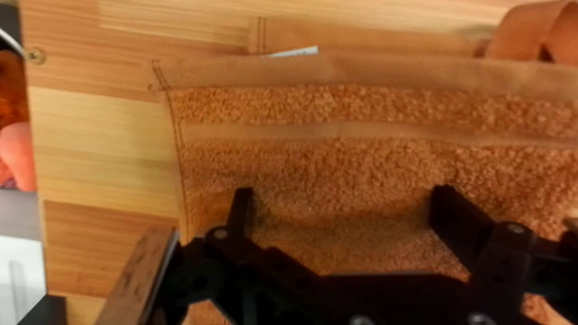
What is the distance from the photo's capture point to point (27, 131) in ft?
0.71

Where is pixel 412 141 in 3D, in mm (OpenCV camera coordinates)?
(55, -10, 147)

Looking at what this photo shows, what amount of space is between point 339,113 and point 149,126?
0.09 m

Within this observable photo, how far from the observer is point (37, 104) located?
163 mm

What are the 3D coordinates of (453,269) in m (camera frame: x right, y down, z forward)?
(0.080, 0.052, 0.161)

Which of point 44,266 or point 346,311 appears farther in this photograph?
point 44,266

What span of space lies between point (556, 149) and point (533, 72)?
0.114ft

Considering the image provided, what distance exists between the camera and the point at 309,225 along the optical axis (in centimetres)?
16.0

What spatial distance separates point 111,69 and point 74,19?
25mm

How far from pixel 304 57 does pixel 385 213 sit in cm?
8.1

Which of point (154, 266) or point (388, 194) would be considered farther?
point (388, 194)

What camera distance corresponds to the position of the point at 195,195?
0.522ft

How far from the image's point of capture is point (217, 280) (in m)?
0.11

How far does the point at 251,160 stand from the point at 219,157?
15mm

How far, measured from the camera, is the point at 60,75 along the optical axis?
0.16 meters

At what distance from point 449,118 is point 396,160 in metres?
0.03

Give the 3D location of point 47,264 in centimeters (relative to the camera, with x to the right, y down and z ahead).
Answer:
(-13.9, 5.9, 19.2)

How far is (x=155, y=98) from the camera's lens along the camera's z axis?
16.1 cm

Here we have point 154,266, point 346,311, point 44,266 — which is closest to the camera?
point 346,311

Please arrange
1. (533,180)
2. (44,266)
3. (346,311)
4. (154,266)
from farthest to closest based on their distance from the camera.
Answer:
(44,266)
(533,180)
(154,266)
(346,311)

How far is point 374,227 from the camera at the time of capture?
0.521 feet

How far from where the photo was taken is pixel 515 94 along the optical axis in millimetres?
137
